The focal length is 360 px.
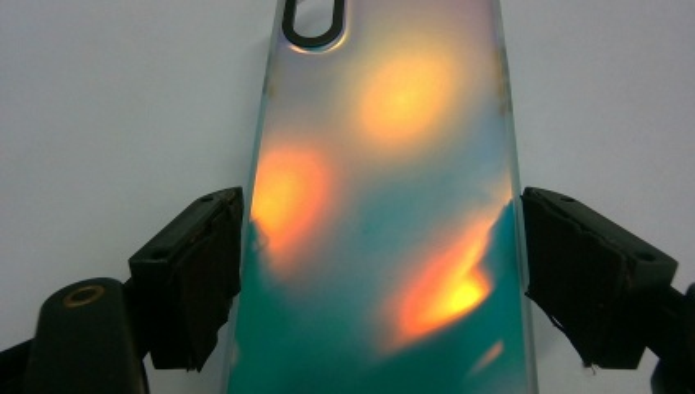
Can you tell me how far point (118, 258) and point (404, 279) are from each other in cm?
9.9

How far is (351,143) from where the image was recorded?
0.295 ft

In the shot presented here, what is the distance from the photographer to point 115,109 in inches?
5.54

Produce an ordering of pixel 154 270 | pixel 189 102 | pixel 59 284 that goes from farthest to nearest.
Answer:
pixel 189 102 > pixel 59 284 > pixel 154 270

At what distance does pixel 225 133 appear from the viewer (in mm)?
135

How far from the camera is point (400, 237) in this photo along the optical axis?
3.32 inches

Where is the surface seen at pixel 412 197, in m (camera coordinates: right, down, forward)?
(0.016, 0.000, 0.086)

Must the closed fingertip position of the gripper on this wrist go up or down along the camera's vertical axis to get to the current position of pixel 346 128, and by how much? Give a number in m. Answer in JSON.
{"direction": "up", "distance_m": 0.025}

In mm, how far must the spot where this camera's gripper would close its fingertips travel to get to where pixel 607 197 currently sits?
80

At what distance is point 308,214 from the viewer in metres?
0.087

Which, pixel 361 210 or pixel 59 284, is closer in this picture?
pixel 361 210

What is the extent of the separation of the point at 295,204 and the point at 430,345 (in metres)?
0.045

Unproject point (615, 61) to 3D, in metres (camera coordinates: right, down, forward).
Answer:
(0.105, -0.053, 0.139)

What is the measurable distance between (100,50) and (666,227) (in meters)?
0.226

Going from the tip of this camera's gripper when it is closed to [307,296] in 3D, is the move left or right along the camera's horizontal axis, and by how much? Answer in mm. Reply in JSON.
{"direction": "left", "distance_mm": 19}

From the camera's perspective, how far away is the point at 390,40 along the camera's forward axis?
100 millimetres

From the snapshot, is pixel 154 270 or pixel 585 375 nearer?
pixel 154 270

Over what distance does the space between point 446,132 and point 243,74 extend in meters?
0.092

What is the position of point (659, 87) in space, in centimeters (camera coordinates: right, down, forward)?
(11.8, -4.2, 13.4)

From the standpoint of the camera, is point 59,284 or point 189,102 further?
point 189,102

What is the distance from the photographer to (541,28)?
0.145 m

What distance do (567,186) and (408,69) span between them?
2.84 inches

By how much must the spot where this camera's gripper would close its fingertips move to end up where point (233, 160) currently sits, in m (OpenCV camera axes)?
(-0.052, -0.021, 0.018)

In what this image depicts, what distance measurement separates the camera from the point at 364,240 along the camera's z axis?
84mm

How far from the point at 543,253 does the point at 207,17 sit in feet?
0.519

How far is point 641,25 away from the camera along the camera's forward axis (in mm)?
144

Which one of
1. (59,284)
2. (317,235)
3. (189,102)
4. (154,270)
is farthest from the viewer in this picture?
(189,102)
